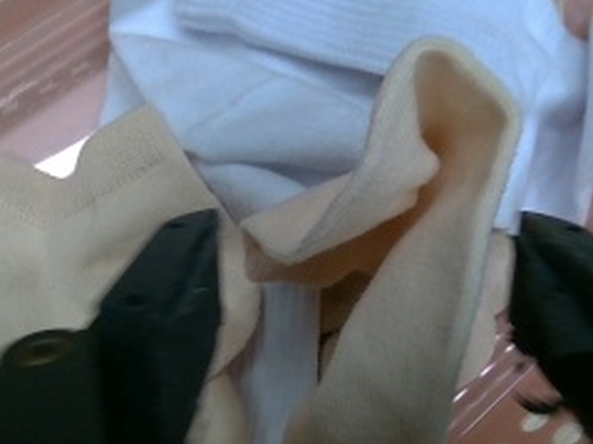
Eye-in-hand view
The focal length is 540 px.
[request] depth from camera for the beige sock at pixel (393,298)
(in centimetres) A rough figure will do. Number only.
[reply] 8
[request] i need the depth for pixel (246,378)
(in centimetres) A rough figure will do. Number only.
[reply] 15
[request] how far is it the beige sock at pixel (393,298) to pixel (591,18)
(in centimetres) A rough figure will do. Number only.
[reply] 16
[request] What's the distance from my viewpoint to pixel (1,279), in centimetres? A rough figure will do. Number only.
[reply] 15
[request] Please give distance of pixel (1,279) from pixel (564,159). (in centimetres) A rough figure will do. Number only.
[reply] 17
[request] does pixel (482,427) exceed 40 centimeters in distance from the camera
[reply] No.
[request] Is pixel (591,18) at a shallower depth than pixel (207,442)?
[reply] No.
